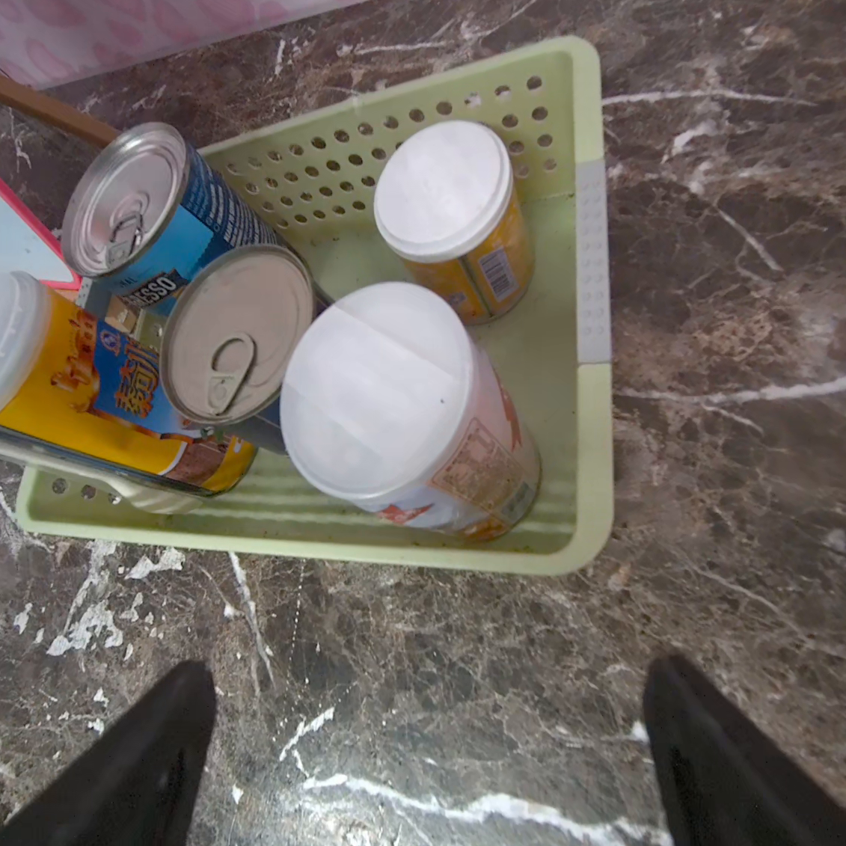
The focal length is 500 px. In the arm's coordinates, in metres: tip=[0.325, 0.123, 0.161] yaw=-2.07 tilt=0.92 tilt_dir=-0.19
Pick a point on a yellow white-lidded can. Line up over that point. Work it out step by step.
Yellow white-lidded can: at (445, 201)
Spot straight below the gripper: (548, 656)
Error right in the picture ≈ -0.018 m
Error up in the picture ≈ 0.175 m
Picture right, in the arm's axes = (cos(yaw), sin(yaw)) = (cos(-2.07), sin(-2.07)) = (-0.479, -0.878)
Picture up, in the arm's axes = (-sin(yaw), cos(yaw)) = (0.878, -0.479)
Move = error right × picture right + error up × picture up = -0.018 × (-0.479, -0.878) + 0.175 × (0.878, -0.479) = (0.162, -0.068) m
Goal = tip + move = (0.325, 0.123) + (0.162, -0.068) = (0.487, 0.055) m
Length of the move = √(0.162² + (-0.068)²) = 0.176 m
Lined up to begin with (within 0.02 m)? 0.176 ≥ 0.02, so no
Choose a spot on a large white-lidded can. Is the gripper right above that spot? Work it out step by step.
Large white-lidded can: at (405, 434)
Spot straight below the gripper: (548, 656)
Error right in the picture ≈ -0.017 m
Error up in the picture ≈ 0.058 m
Picture right, in the arm's axes = (cos(yaw), sin(yaw)) = (cos(-2.07), sin(-2.07)) = (-0.479, -0.878)
Picture up, in the arm's axes = (-sin(yaw), cos(yaw)) = (0.878, -0.479)
Move = error right × picture right + error up × picture up = -0.017 × (-0.479, -0.878) + 0.058 × (0.878, -0.479) = (0.059, -0.013) m
Goal = tip + move = (0.325, 0.123) + (0.059, -0.013) = (0.384, 0.110) m
Length of the move = √(0.059² + (-0.013)²) = 0.060 m
Lined up (within 0.02 m)? 0.060 ≥ 0.02, so no
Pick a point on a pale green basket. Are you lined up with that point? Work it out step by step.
Pale green basket: at (305, 167)
Spot straight below the gripper: (548, 656)
Error right in the picture ≈ -0.109 m
Error up in the picture ≈ 0.244 m
Picture right, in the arm's axes = (cos(yaw), sin(yaw)) = (cos(-2.07), sin(-2.07)) = (-0.479, -0.878)
Picture up, in the arm's axes = (-sin(yaw), cos(yaw)) = (0.878, -0.479)
Move = error right × picture right + error up × picture up = -0.109 × (-0.479, -0.878) + 0.244 × (0.878, -0.479) = (0.266, -0.021) m
Goal = tip + move = (0.325, 0.123) + (0.266, -0.021) = (0.591, 0.102) m
Length of the move = √(0.266² + (-0.021)²) = 0.267 m
Lined up (within 0.02 m)? 0.267 ≥ 0.02, so no
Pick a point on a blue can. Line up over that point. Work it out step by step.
Blue can: at (155, 217)
Spot straight below the gripper: (548, 656)
Error right in the picture ≈ -0.157 m
Error up in the picture ≈ 0.183 m
Picture right, in the arm's axes = (cos(yaw), sin(yaw)) = (cos(-2.07), sin(-2.07)) = (-0.479, -0.878)
Picture up, in the arm's axes = (-sin(yaw), cos(yaw)) = (0.878, -0.479)
Move = error right × picture right + error up × picture up = -0.157 × (-0.479, -0.878) + 0.183 × (0.878, -0.479) = (0.236, 0.050) m
Goal = tip + move = (0.325, 0.123) + (0.236, 0.050) = (0.561, 0.173) m
Length of the move = √(0.236² + 0.050²) = 0.241 m
Lined up to begin with (within 0.02 m)? 0.241 ≥ 0.02, so no
